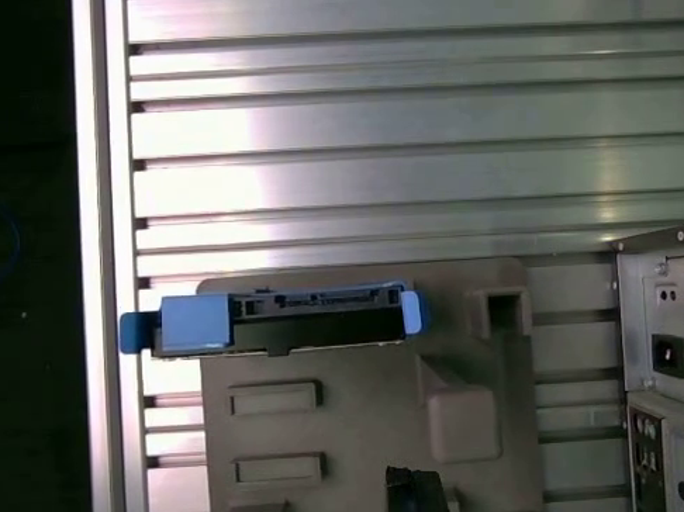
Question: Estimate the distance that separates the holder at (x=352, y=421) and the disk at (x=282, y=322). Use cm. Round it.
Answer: approximately 17cm

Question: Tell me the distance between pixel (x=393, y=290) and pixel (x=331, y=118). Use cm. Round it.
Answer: approximately 20cm

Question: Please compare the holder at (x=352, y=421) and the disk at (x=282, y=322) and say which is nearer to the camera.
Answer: the disk

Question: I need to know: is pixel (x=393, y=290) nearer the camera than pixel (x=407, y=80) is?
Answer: yes

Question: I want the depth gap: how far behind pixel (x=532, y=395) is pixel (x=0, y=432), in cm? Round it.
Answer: approximately 84cm

